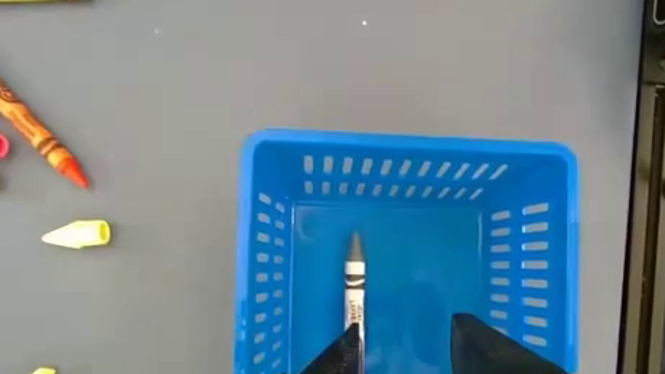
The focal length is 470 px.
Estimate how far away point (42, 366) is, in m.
0.20
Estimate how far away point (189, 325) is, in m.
0.20
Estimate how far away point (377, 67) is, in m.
0.21
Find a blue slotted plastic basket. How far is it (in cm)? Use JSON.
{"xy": [459, 205], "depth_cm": 21.0}
